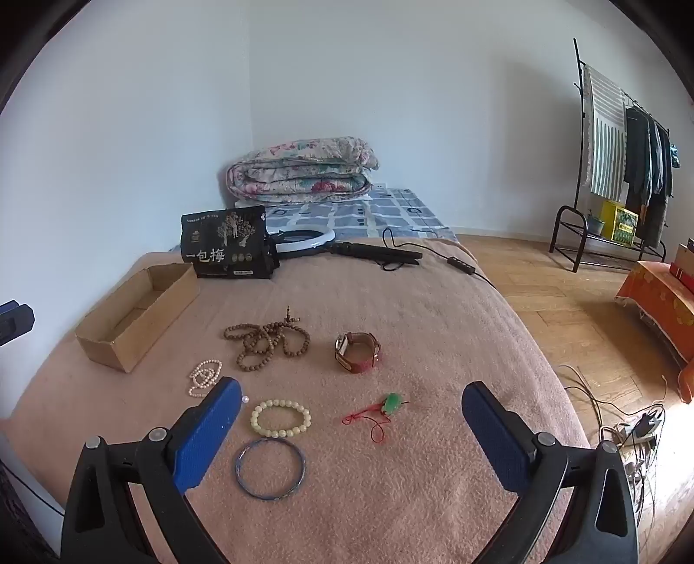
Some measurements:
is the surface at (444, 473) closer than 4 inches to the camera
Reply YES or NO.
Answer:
NO
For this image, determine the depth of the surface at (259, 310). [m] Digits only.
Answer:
0.441
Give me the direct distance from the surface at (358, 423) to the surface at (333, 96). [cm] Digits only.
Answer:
175.4
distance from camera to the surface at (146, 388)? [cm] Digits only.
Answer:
28.2
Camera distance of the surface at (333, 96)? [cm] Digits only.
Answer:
130.8
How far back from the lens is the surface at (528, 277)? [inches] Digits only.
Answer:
47.6
